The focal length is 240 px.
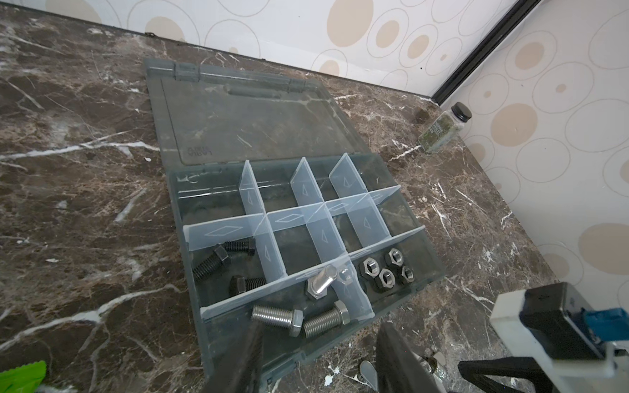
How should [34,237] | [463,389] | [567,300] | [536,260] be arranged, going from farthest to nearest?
[536,260] → [463,389] → [34,237] → [567,300]

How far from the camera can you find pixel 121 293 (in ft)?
0.69

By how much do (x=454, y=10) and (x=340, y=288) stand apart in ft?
2.18

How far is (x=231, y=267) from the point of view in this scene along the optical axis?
0.840 ft

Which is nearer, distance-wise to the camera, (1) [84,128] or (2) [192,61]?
(1) [84,128]

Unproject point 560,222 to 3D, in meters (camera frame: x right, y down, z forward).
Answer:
(0.602, 0.059, 0.572)

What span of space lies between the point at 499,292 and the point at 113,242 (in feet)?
1.85

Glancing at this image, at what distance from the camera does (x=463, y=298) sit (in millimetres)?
376

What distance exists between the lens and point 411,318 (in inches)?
12.50

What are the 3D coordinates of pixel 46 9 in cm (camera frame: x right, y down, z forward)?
(-37.3, -24.4, 34.5)

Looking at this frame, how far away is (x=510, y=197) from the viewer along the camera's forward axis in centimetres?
65.5

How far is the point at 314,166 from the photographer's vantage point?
33.6 cm

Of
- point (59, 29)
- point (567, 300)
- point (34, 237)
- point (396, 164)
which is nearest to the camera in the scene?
point (567, 300)

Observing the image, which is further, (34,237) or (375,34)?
(375,34)

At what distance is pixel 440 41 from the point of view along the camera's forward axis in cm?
62.6

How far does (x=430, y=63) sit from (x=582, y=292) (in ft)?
2.14

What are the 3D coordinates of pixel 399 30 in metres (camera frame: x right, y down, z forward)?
(0.201, -0.364, 0.566)

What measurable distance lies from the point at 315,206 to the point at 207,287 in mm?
135

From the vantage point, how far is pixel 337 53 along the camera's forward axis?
1.838 ft

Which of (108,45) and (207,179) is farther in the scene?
(108,45)

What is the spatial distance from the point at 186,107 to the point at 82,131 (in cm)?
11.5

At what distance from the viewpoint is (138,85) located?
325 millimetres

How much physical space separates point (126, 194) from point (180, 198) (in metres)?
0.05
